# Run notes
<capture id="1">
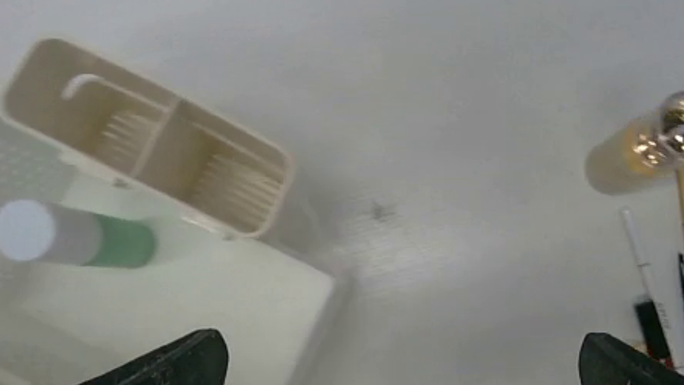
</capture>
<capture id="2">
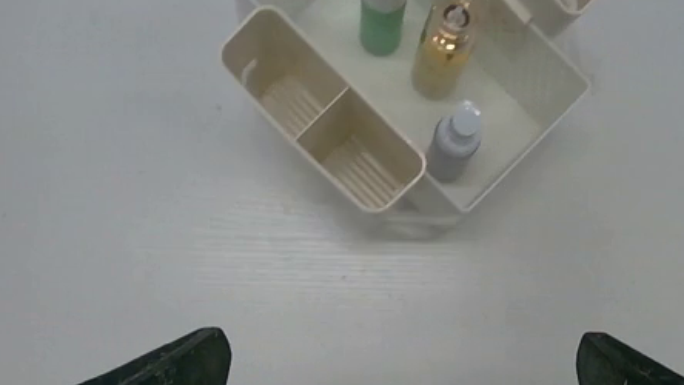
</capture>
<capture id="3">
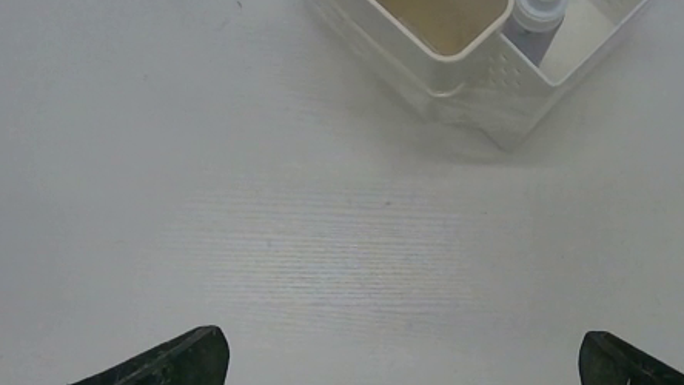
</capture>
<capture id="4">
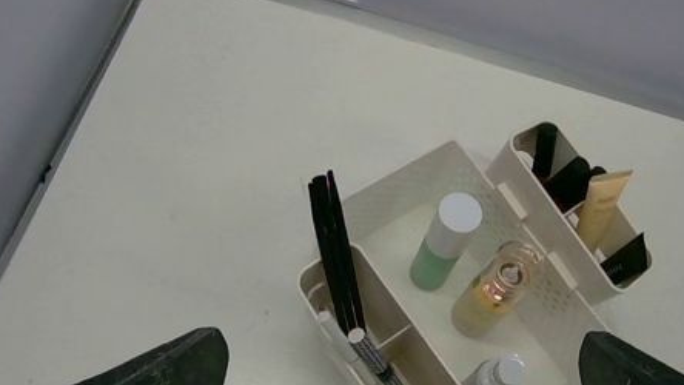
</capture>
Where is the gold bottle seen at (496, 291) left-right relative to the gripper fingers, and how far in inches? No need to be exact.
right 2
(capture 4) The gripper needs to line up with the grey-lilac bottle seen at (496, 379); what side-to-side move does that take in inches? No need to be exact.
right 2
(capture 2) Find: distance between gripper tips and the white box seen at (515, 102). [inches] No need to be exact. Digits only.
14
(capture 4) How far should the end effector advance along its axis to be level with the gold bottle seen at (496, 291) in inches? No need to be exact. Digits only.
7
